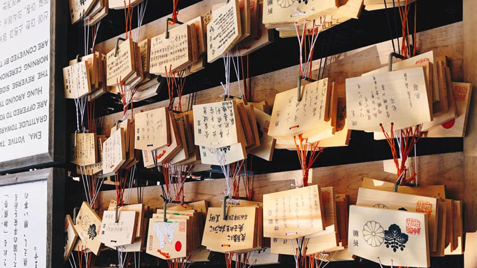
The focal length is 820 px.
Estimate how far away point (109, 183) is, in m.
1.881
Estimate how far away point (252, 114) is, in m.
1.479
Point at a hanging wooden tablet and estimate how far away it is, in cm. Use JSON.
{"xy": [388, 100], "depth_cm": 124.5}
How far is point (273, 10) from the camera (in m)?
1.421
